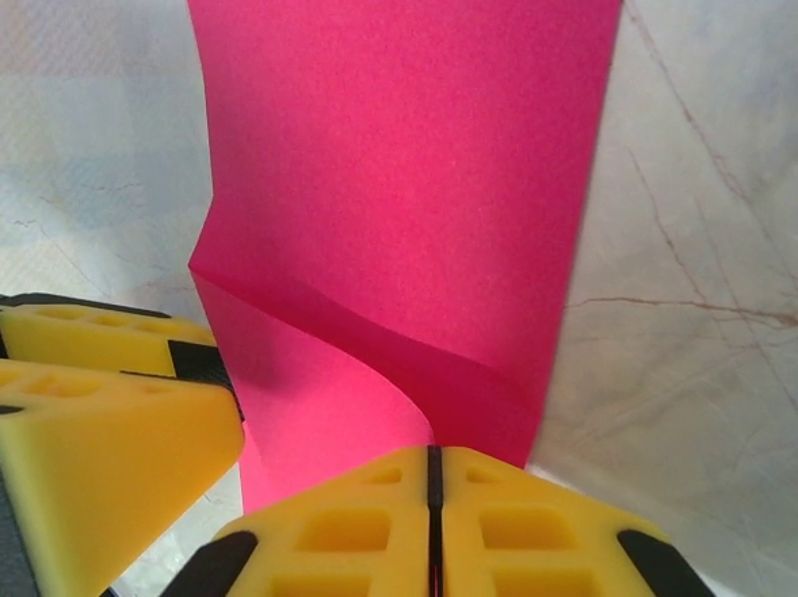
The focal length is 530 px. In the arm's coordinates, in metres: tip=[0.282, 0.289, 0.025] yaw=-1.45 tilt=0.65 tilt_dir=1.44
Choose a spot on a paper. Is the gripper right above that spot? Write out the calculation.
Paper: pixel (407, 123)
Where the gripper would land: (473, 440)
Gap right in the image ≈ -0.013 m
Gap up in the image ≈ 0.058 m
Image right, in the arm's axes = (cos(yaw), sin(yaw)) = (cos(-1.45), sin(-1.45)) = (0.121, -0.993)
Image up, in the arm's axes = (-sin(yaw), cos(yaw)) = (0.993, 0.121)
Move = gap right × image right + gap up × image up = -0.013 × (0.121, -0.993) + 0.058 × (0.993, 0.121) = (0.056, 0.020) m
Target = tip + move = (0.282, 0.289) + (0.056, 0.020) = (0.338, 0.309) m
Length of the move = √(0.056² + 0.020²) = 0.059 m
Lined up (within 0.02 m)? 0.059 ≥ 0.02, so no
